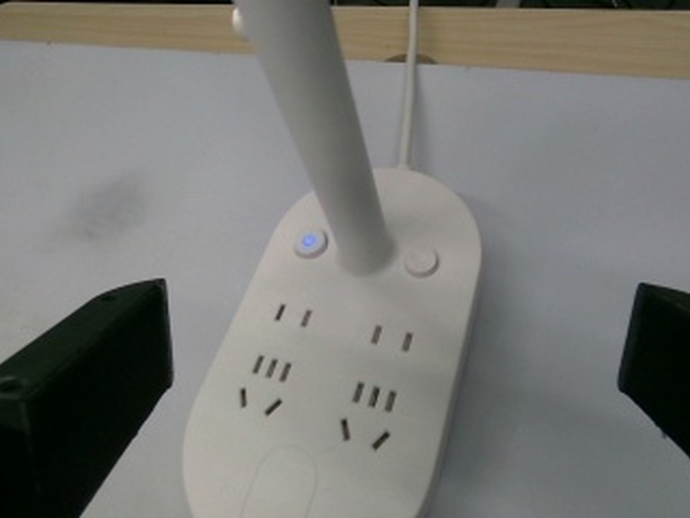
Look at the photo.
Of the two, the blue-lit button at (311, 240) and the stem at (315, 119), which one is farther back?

the blue-lit button

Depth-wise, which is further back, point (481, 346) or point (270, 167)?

point (270, 167)

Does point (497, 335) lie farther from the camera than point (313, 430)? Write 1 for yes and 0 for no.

1

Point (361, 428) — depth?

0.170 m

